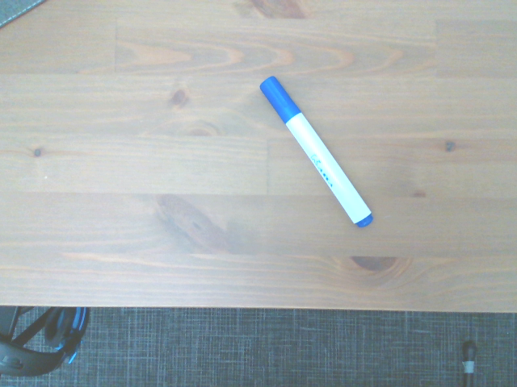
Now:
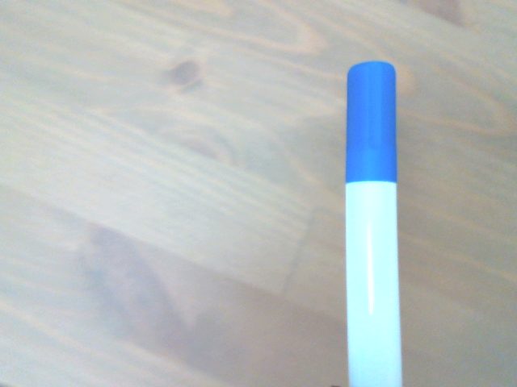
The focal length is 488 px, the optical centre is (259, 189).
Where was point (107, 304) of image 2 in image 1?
[180, 234]
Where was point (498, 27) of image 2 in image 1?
[323, 11]
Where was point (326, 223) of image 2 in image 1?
[277, 146]
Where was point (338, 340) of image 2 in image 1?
[308, 204]
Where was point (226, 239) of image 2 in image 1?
[229, 175]
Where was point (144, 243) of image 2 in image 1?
[186, 194]
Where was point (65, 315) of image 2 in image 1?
[160, 249]
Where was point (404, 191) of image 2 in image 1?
[308, 113]
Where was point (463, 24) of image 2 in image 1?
[305, 17]
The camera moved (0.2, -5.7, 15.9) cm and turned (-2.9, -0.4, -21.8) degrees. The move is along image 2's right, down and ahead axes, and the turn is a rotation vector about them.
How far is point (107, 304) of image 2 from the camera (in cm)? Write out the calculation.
Same point in image 1: (180, 234)
Lens distortion: small
With the camera's turn undone = (180, 234) rotated by (2.9, 0.4, 21.8) degrees = (177, 178)
Disparity in y = 178 - 304 = -126 px
Pixels from centre = 178 - 189 = -11 px
Depth = (focal length · move down - pixels from centre · move ahead) / disparity = (488 · (-5.7) - (-11) · 15.9) / (-126) = (-2781.6 - (-174.9)) / (-126) = -2606.7 / (-126) = 20.7 cm
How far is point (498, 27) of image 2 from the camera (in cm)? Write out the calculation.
Same point in image 1: (323, 11)
Lens distortion: small
With the camera's turn undone = (323, 11) rotated by (2.9, 0.4, 21.8) degrees = (395, 21)
Disparity in x = 395 - 498 = -103 px
Pixels from centre = 395 - 259 = 136 px
Depth = (focal length · move right - pixels from centre · move ahead) / disparity = (488 · 0.2 - 136 · 15.9) / (-103) = (97.6 - 2162.4) / (-103) = -2064.8 / (-103) = 20.0 cm
